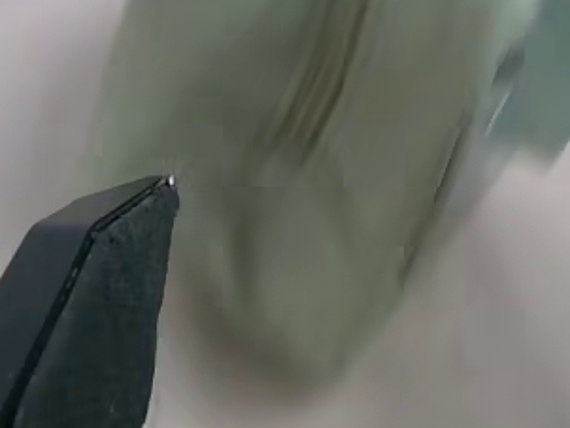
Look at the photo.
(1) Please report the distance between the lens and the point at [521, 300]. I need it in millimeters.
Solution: 234 mm
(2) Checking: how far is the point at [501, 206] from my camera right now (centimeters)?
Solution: 26.1 cm
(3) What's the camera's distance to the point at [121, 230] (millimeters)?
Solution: 81 mm
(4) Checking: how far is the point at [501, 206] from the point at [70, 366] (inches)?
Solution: 8.5 in
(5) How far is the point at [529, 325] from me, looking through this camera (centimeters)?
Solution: 22.8 cm
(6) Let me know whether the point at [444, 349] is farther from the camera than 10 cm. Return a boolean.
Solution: true
